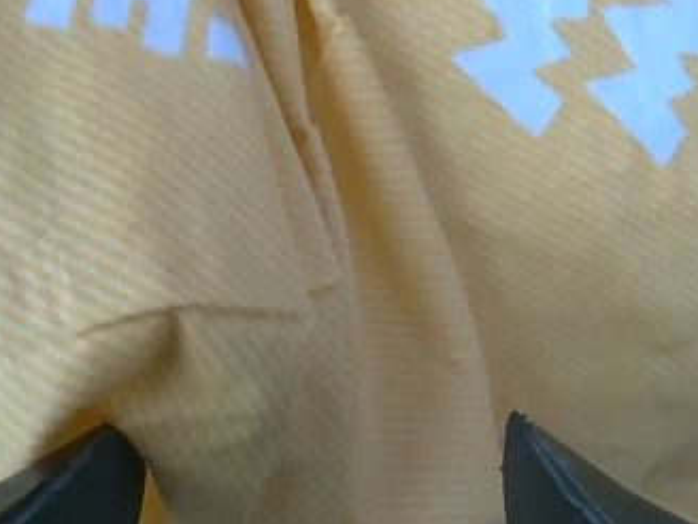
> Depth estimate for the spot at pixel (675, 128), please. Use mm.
177
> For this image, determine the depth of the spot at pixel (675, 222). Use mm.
175
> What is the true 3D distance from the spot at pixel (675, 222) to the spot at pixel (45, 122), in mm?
124
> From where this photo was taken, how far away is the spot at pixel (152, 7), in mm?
137
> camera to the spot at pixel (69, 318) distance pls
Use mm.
118
